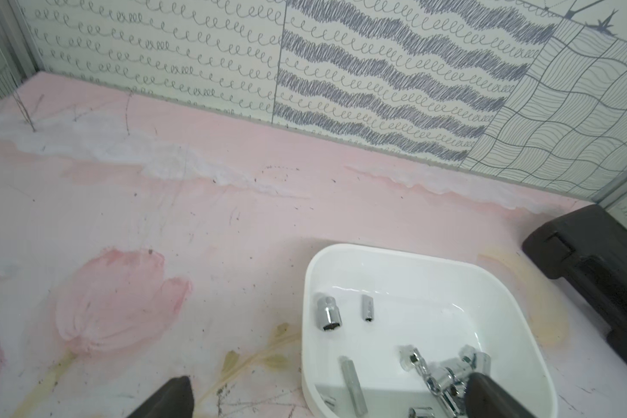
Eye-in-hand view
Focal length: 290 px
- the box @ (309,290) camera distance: 27 centimeters
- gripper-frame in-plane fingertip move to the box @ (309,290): 2 centimeters to the left; 8 centimeters down
